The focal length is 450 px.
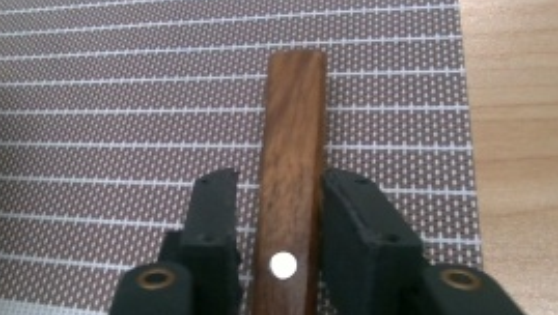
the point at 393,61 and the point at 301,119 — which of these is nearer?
the point at 301,119

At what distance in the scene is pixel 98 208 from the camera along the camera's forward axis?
0.417ft

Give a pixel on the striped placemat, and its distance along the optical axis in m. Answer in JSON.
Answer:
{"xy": [115, 90], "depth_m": 0.150}

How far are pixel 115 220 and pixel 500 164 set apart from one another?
0.104 m

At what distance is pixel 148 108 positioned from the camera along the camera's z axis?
14.3 cm

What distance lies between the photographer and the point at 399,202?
11.6cm

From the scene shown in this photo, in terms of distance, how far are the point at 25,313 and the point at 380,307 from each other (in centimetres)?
9.5

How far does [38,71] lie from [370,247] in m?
0.144

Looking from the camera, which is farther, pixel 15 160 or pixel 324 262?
pixel 15 160

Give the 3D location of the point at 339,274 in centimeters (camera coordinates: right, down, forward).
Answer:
(1.1, 2.1, 8.3)

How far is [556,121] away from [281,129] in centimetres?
7.4

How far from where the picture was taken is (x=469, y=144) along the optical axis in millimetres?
122

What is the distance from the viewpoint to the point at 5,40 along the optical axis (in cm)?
17.3

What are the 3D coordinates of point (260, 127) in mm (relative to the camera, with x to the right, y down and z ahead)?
(-6, -9, 133)

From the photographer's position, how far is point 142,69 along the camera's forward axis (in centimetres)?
15.3

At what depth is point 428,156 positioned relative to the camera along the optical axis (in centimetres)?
12.1

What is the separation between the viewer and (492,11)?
0.143m

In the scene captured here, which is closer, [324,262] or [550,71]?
[324,262]
